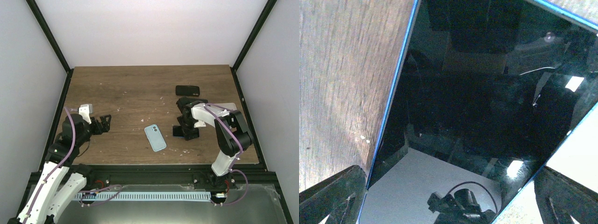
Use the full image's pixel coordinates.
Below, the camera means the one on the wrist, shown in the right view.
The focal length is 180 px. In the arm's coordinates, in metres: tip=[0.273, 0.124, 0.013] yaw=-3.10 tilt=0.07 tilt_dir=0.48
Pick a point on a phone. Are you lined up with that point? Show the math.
Phone: pixel (486, 93)
Where the gripper would land: (450, 177)
Offset right in the picture ~ 0.015 m
Offset up in the picture ~ 0.046 m
Picture right, in the arm's axes = (cos(yaw), sin(yaw)) = (cos(-3.10), sin(-3.10)) = (-0.999, -0.042)
Picture up, in the arm's axes = (-sin(yaw), cos(yaw)) = (0.042, -0.999)
Move = offset right * picture right + offset up * picture up = 0.015 * (-0.999, -0.042) + 0.046 * (0.042, -0.999) = (-0.013, -0.047) m
Goal = tip + move = (0.273, 0.124) + (-0.013, -0.047) = (0.260, 0.077) m
Distance to move = sqrt((-0.013)**2 + (-0.047)**2) = 0.049 m
Lined up (within 0.02 m)? 0.049 >= 0.02, so no
